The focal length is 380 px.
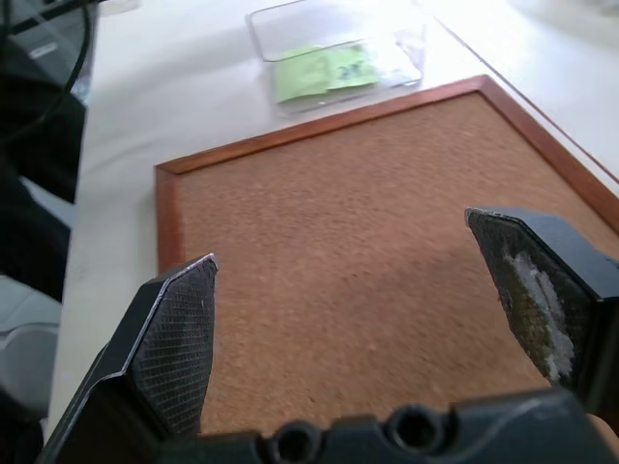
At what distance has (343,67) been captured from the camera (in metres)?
0.39

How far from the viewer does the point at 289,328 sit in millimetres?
221

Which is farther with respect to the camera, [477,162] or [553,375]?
[477,162]

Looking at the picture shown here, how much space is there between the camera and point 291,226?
269mm

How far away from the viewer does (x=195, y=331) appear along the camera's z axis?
0.276ft

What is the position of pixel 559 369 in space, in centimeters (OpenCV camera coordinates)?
(4.6, 2.5, 6.9)

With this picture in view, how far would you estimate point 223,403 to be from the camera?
0.20m

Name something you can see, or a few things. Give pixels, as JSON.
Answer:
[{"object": "clear box", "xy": [334, 43]}]

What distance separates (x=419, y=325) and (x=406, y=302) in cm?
1.5

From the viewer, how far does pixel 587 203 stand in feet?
0.83

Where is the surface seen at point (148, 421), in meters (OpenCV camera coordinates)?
(-0.026, 0.032, 0.064)

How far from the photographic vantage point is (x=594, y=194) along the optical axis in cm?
25.5

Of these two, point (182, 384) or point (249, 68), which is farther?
point (249, 68)

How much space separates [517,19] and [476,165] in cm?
22.5

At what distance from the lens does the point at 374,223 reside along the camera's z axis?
0.26m

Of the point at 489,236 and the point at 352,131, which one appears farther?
the point at 352,131

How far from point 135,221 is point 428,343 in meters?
0.23

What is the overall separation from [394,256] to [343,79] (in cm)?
21.1
